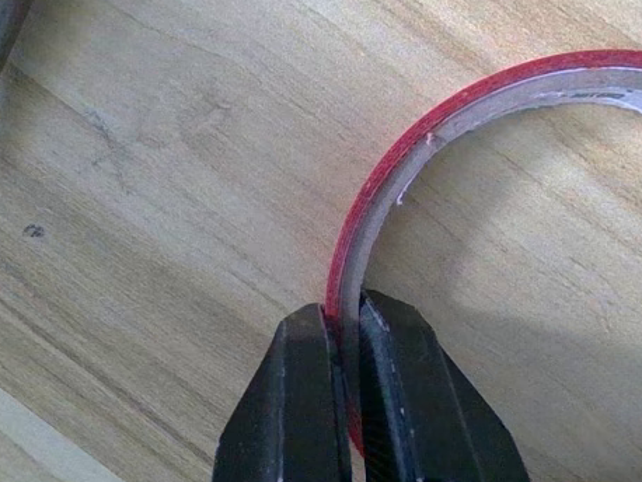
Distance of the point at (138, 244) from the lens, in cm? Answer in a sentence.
I'd estimate 11.0 centimetres.

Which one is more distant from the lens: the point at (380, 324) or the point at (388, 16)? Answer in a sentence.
The point at (388, 16) is farther.

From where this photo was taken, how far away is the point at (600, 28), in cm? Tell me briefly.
Roughly 10.5 centimetres from the viewpoint.

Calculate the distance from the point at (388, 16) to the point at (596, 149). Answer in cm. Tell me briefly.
Close to 4.5 centimetres.

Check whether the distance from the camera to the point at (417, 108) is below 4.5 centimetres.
Nope.

